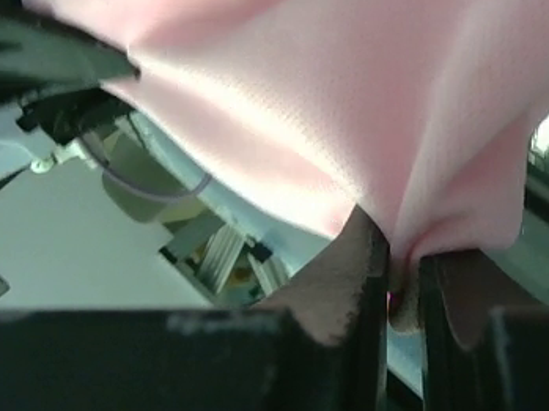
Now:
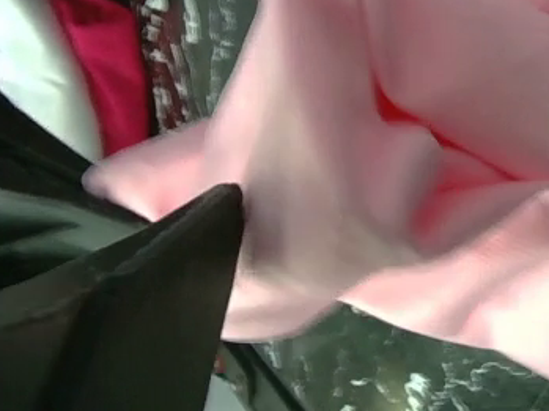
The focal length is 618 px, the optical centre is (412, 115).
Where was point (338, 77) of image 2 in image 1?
out of view
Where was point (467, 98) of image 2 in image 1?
out of view
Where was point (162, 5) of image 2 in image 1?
out of view
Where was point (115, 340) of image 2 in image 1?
on the gripper
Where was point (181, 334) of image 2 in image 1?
on the gripper
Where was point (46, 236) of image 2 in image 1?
out of view
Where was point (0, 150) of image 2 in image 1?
out of view
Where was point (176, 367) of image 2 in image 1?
on the gripper
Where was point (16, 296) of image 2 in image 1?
on the gripper
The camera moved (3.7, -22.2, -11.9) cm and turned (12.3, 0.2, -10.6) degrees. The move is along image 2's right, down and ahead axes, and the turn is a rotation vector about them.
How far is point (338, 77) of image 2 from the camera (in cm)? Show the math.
Same point in image 1: out of view, so can't triangulate
Depth by eye: about 13.3 cm
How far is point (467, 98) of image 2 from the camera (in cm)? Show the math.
Same point in image 1: out of view, so can't triangulate
Depth by eye: about 14.0 cm
